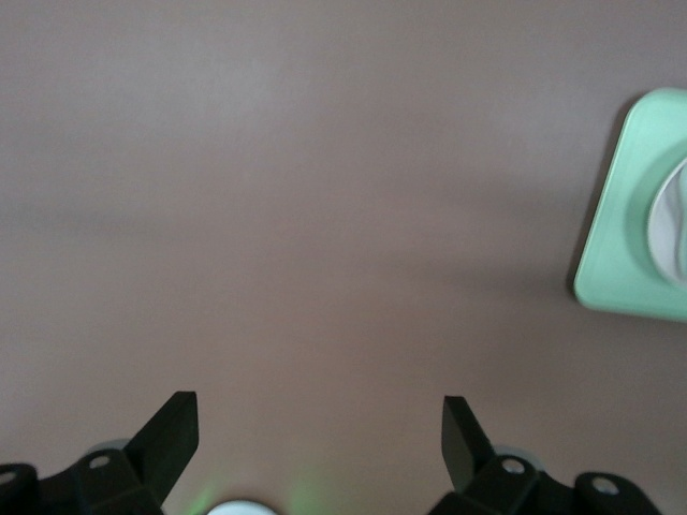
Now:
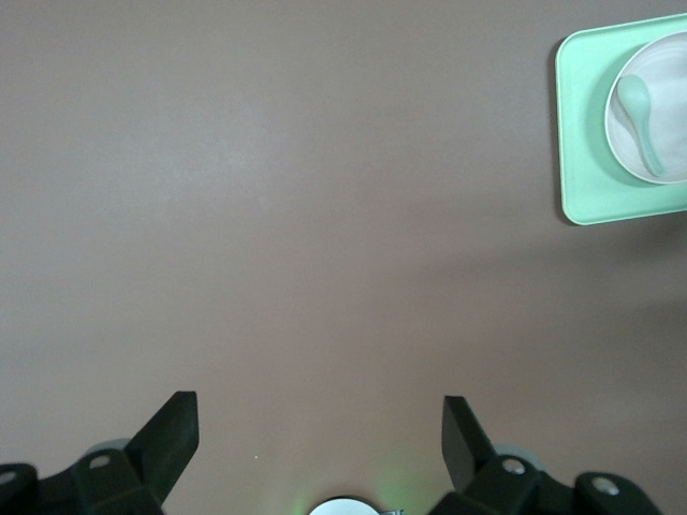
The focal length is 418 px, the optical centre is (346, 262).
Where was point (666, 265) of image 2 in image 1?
[655, 369]
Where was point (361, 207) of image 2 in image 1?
[355, 214]
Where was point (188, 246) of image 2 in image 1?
[147, 198]
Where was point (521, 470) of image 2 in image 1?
on the gripper
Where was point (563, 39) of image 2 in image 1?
[647, 91]
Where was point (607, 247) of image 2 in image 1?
[603, 333]
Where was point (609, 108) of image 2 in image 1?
[663, 191]
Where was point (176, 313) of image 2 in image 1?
[116, 268]
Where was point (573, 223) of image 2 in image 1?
[581, 299]
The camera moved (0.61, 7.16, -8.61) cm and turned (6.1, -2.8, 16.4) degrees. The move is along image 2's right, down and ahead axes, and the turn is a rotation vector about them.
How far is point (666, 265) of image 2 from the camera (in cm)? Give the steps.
Match in image 1: (655, 369)
Lens distortion: small
Without the rotation = (655, 369) rotated by (-6.1, 2.8, -16.4) degrees = (721, 321)
Shift in y = 321 − 265 = 56 px
Pixels from centre = 321 − 262 = 59 px
Depth = (focal length × move down − pixels from centre × move ahead) ÷ shift = (418 × 7.16 − 59 × (-8.61)) ÷ 56 = (2992.88 − (-507.99)) ÷ 56 = 3500.87 ÷ 56 = 62.5 cm
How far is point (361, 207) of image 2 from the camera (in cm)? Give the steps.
Match in image 1: (355, 214)
Lens distortion: small
Without the rotation = (355, 214) rotated by (-6.1, 2.8, -16.4) degrees = (368, 255)
Shift in y = 255 − 207 = 48 px
Pixels from centre = 255 − 262 = -7 px
Depth = (focal length × move down − pixels from centre × move ahead) ÷ shift = (418 × 7.16 − (-7) × (-8.61)) ÷ 48 = (2992.88 − 60.27) ÷ 48 = 2932.61 ÷ 48 = 61.1 cm
